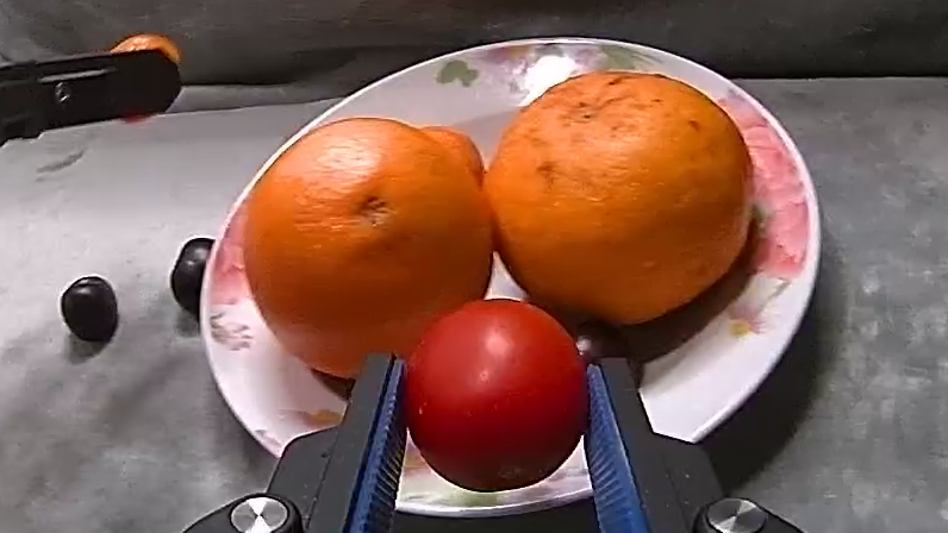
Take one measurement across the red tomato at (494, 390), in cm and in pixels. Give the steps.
Actual size ≈ 3.2 cm
Opposite edges: (494, 299), (494, 490)
Size in the image = 490 − 299 = 191 px
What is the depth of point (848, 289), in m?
0.20
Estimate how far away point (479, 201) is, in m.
0.17
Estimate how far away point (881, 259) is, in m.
0.20
